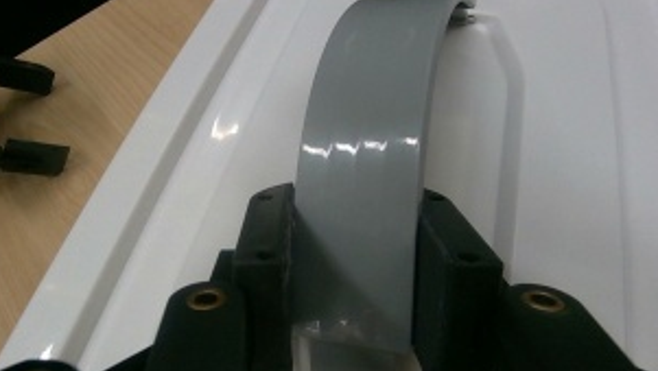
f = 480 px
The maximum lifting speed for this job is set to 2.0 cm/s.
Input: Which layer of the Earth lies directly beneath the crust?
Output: The mantle
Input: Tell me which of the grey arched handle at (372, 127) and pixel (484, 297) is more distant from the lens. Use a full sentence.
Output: Between pixel (484, 297) and the grey arched handle at (372, 127), the one that lies farther from the camera is the grey arched handle at (372, 127).
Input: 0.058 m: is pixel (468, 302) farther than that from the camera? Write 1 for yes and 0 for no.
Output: 1
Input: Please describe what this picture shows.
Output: A dark gripper is positioned around a curved grey strip above a glossy white panel, with a wood-grain surface visible to the left.
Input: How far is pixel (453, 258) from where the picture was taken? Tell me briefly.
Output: The depth at pixel (453, 258) is 0.079 m.
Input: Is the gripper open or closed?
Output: The gripper's jaws are apart, with the curved grey strip between them.
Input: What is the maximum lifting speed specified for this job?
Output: 2.0 cm/s
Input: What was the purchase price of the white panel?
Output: The photo cannot show that.
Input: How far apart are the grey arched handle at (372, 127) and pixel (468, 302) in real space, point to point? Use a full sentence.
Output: The estimated distance from pixel (468, 302) to the grey arched handle at (372, 127) is 0.046 m.
